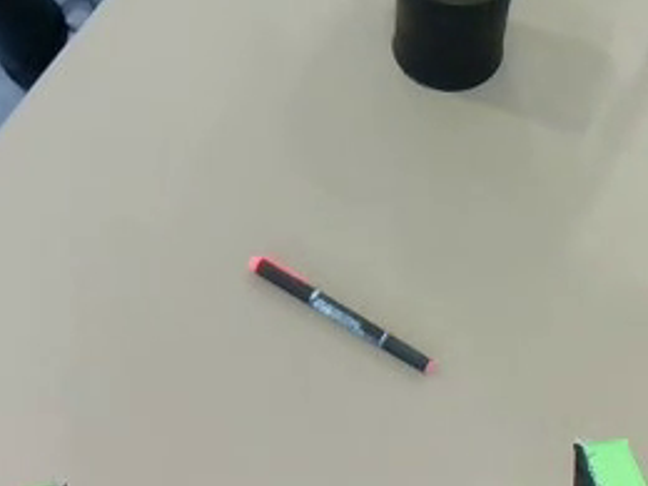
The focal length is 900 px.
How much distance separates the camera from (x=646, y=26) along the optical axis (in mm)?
662

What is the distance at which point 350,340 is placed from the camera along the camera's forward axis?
22.52 inches

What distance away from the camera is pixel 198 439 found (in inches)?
21.63

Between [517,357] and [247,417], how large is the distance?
0.569 feet

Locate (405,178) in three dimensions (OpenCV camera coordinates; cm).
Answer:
(5.6, -4.4, 61.7)

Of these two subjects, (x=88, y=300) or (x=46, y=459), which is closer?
(x=46, y=459)

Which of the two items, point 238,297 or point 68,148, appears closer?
point 238,297

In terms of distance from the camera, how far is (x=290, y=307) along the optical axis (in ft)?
1.913

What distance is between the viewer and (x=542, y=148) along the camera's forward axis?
623 millimetres

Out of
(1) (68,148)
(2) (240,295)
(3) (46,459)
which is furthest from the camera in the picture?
(1) (68,148)

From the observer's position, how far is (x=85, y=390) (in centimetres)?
56.5

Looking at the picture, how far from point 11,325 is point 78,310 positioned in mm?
49

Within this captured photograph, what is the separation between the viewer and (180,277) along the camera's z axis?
0.594 metres

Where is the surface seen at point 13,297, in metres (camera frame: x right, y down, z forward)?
(-0.212, 0.038, 0.593)

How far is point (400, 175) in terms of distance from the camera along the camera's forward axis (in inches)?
24.35

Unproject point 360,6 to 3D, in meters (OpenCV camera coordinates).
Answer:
(0.028, -0.182, 0.679)

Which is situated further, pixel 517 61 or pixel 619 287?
pixel 517 61

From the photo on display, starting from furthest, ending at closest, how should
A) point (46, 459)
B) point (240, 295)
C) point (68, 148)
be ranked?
point (68, 148) → point (240, 295) → point (46, 459)

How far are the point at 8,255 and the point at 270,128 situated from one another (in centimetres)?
20.5

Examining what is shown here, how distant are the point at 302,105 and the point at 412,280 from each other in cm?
15.4

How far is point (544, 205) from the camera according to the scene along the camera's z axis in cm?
60.4

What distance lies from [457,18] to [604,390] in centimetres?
25.7

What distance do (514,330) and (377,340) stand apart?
0.089 m
